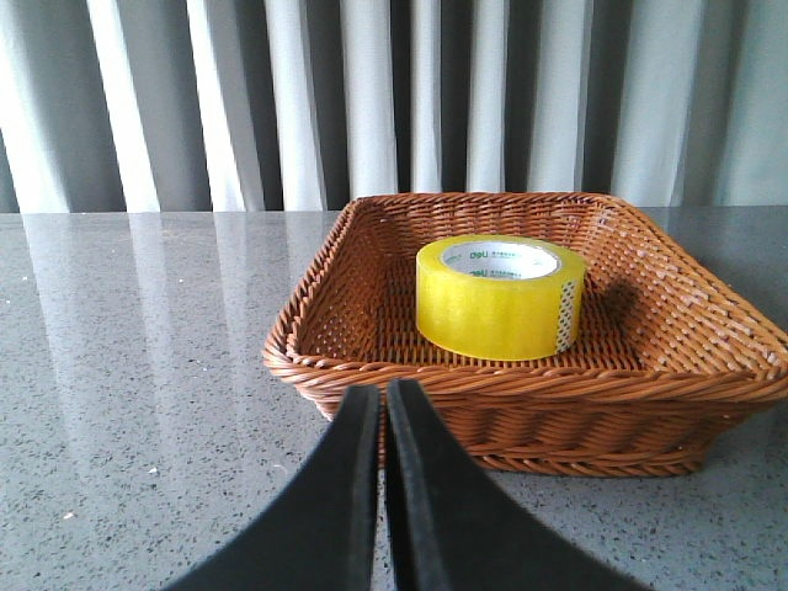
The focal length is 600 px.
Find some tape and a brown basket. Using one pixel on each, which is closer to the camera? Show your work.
Tape: pixel (499, 296), depth ≈ 36.4 cm
Brown basket: pixel (589, 406), depth ≈ 25.2 cm
Depths: 25.2 < 36.4
Closer: brown basket
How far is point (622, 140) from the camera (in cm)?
75.1
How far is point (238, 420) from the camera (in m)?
0.345
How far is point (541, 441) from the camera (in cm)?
28.3
